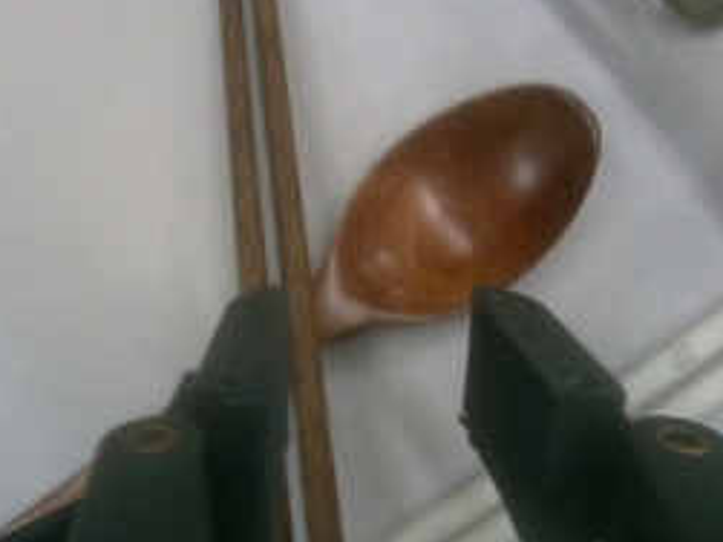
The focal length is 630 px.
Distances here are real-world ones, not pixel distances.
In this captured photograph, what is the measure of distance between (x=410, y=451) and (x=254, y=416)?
78 mm

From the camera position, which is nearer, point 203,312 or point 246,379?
point 246,379

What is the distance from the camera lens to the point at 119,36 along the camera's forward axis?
161 mm

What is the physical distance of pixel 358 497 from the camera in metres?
0.140

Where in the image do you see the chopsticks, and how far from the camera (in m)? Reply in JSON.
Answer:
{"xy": [269, 119], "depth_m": 0.150}

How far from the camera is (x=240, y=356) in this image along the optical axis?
0.081m

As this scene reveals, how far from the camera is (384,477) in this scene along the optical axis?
14.1 cm

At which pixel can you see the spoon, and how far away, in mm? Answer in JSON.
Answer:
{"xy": [468, 197], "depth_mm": 137}

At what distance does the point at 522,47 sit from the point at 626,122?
32 millimetres

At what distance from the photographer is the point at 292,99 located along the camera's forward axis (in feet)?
0.521

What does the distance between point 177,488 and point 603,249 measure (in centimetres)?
12.4

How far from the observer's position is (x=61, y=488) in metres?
0.135

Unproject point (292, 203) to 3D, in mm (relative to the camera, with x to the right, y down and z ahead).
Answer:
(-16, -15, 144)

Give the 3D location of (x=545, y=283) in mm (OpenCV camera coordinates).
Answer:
(43, 3, 152)

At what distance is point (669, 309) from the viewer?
152 millimetres

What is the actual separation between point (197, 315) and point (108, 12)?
0.277ft

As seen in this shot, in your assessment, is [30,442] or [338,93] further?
[338,93]

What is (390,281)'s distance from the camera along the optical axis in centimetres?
13.7

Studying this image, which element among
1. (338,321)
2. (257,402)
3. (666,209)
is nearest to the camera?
(257,402)
